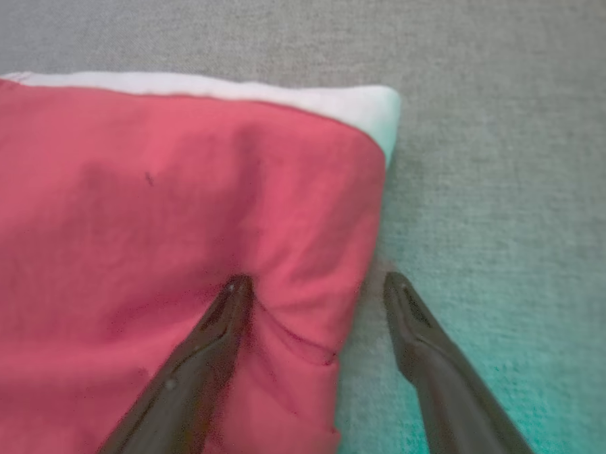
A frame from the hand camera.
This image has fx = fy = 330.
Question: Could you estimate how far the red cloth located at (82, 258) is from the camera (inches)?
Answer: Maybe 3.5 in.

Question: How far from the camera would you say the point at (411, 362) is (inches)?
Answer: Somewhere near 3.1 in.

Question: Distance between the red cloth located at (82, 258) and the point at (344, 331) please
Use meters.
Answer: They're about 0.072 m apart.

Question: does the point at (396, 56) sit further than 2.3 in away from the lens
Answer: Yes.

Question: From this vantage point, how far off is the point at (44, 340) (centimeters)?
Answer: Depth: 9.1 cm.

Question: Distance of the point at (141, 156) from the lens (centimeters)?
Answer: Estimated at 8.9 cm.

